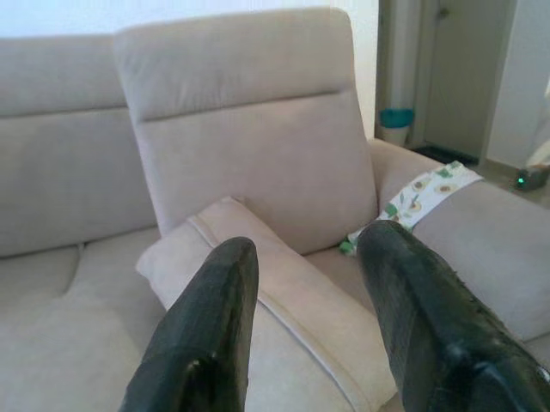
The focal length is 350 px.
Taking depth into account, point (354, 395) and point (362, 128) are 0.672 m apart.
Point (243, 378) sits 0.070 m from the camera.
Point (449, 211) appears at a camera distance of 0.791 m.
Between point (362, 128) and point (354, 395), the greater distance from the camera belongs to point (362, 128).
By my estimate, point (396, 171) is 0.947 m from the camera.
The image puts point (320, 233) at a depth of 0.901 m.
